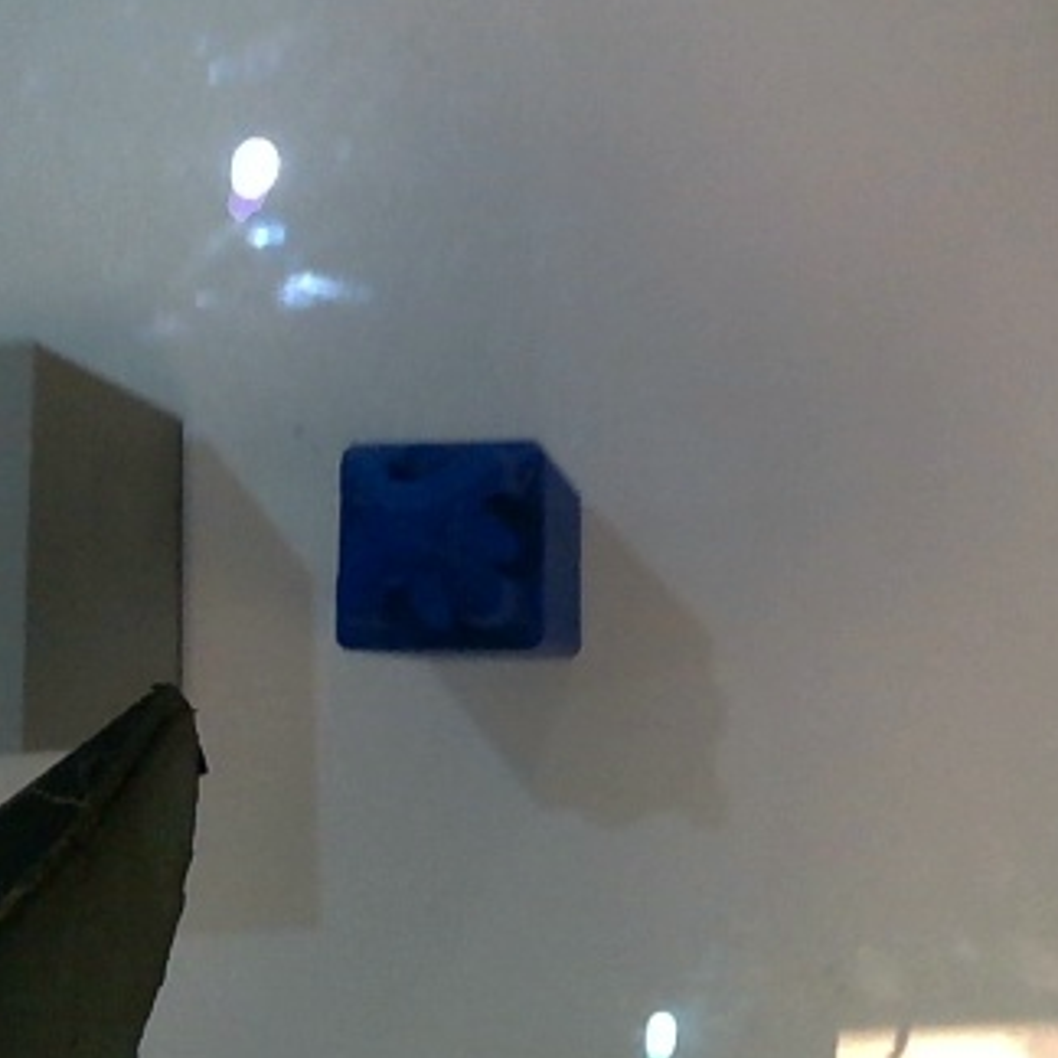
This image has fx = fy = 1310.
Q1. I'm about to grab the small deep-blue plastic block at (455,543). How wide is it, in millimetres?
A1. 44 millimetres

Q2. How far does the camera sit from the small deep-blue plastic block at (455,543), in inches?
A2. 10.9 inches

